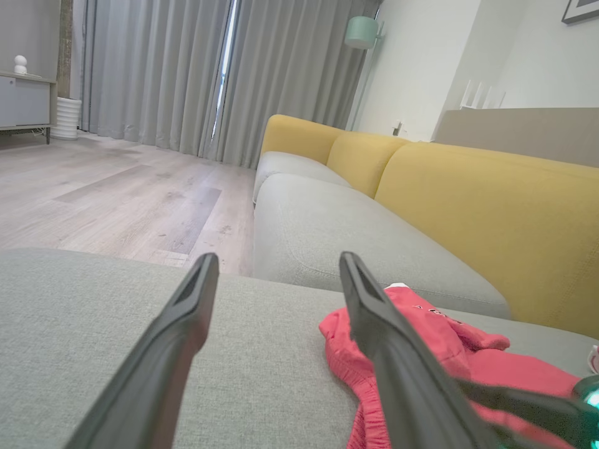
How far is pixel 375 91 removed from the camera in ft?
9.707

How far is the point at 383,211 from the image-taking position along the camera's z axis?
1.253 meters

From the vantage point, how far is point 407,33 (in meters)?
2.543

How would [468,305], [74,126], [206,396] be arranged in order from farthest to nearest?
[74,126], [468,305], [206,396]

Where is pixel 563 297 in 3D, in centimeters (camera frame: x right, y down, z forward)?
(58.2, 16.1, 68.8)

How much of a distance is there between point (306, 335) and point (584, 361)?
1.413 feet

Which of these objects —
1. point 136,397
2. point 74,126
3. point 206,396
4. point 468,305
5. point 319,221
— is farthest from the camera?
point 74,126

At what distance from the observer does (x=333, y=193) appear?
4.240ft

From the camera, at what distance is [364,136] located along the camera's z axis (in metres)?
2.134

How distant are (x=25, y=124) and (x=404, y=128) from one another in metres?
2.687

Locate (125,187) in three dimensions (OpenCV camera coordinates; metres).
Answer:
(-1.060, -0.228, 1.792)

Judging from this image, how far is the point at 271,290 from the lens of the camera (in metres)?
0.411

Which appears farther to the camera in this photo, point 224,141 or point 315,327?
point 224,141

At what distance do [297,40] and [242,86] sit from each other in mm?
753

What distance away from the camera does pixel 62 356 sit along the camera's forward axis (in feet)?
0.713

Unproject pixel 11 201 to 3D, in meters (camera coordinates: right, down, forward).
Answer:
(-1.268, -0.104, 1.224)

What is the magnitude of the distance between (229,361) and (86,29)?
4040 millimetres

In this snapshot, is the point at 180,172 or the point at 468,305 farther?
the point at 180,172

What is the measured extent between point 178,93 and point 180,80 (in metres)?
0.135

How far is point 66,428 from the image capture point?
0.167 m

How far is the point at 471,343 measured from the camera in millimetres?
353

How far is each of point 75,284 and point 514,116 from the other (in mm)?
1625

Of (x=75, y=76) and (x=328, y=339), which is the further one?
(x=75, y=76)
